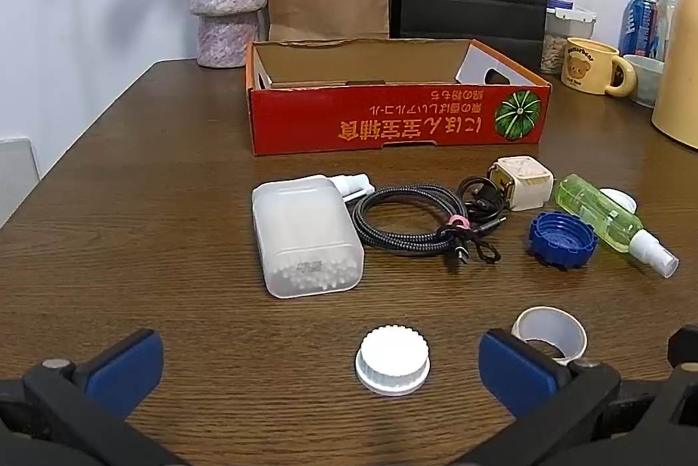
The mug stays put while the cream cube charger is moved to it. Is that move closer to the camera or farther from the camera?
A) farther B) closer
A
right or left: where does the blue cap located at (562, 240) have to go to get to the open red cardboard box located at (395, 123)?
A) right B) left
B
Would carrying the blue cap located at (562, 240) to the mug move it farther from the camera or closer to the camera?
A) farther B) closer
A
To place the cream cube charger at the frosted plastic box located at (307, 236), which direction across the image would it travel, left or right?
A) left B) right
A
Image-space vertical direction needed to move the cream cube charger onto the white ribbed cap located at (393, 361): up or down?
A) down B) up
A
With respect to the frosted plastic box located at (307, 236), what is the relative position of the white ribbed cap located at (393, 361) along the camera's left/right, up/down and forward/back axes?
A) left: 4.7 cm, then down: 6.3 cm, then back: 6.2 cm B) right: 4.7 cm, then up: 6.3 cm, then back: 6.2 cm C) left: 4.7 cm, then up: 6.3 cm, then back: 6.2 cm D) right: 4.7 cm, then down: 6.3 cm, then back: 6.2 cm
D
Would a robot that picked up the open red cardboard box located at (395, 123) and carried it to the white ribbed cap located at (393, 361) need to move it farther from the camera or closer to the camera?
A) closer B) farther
A
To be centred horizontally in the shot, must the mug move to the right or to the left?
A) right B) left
B
